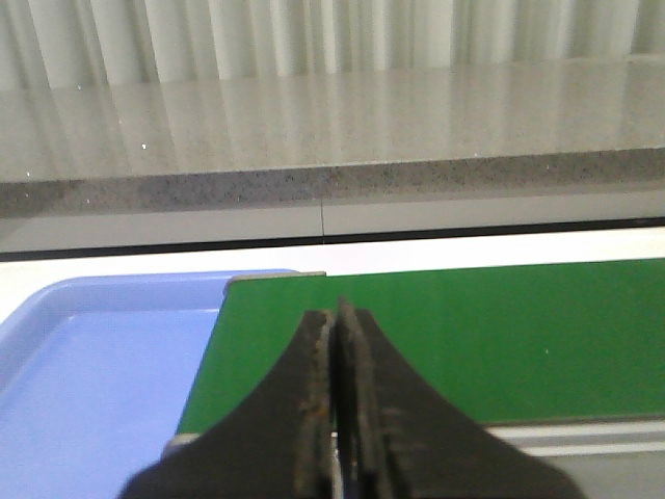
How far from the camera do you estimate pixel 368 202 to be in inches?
21.89

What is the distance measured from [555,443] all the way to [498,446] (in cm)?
22.5

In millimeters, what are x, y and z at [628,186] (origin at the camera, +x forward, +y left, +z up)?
(543, -311, 42)

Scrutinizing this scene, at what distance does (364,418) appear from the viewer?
78 millimetres

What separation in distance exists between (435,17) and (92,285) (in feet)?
2.668

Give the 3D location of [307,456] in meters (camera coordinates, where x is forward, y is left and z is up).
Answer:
(0.064, 0.003, -0.029)

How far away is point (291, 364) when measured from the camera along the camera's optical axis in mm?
92

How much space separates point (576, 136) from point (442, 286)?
1.012ft

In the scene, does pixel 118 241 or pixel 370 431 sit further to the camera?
pixel 118 241

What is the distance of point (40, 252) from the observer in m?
0.589

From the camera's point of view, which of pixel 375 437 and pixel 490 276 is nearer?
pixel 375 437

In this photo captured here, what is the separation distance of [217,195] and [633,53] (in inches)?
35.23

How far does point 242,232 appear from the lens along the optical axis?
0.579m

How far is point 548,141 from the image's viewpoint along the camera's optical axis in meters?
0.556

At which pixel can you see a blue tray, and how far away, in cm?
[95, 386], 38.9 cm

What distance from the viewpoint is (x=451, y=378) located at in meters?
0.282

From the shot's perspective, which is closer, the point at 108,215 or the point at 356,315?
the point at 356,315

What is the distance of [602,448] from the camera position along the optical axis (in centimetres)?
25.8
